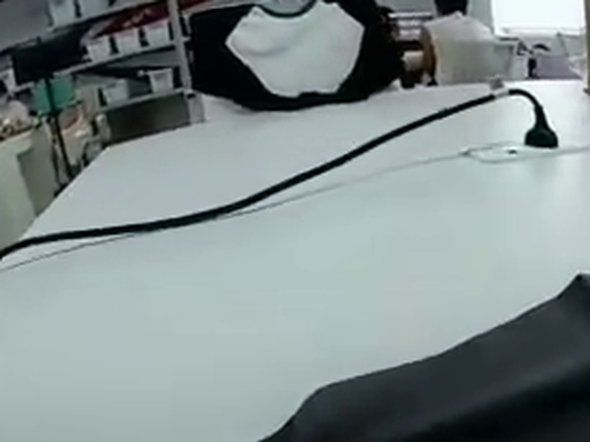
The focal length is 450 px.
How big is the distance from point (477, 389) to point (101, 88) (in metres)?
5.362

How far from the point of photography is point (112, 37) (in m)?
4.443

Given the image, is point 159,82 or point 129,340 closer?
point 129,340

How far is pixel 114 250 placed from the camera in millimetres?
312

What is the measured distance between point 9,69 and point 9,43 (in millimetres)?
337

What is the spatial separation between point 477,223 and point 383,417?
16.8 centimetres

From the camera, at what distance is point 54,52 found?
3.033 metres

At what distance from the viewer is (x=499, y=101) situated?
0.704m

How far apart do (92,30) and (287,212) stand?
5.243m

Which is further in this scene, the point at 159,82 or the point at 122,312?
the point at 159,82

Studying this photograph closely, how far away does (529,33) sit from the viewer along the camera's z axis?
3.270 m

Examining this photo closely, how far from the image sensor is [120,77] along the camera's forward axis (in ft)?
15.384

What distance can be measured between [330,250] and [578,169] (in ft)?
0.822

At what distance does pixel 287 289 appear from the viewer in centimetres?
22.4

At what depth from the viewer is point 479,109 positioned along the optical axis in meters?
0.636

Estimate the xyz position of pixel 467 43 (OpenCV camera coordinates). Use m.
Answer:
(0.959, -1.024, 2.275)

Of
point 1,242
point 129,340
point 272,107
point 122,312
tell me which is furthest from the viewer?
point 1,242

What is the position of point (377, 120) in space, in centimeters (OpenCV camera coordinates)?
(11.7, -14.6, 62.9)

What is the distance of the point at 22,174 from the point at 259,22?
285.0 centimetres

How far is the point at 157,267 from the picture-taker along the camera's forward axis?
0.895 ft

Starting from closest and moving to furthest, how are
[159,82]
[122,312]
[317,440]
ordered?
[317,440] → [122,312] → [159,82]

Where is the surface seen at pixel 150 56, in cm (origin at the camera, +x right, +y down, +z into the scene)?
(-159.2, -187.8, 463.2)

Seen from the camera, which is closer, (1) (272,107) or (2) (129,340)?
(2) (129,340)
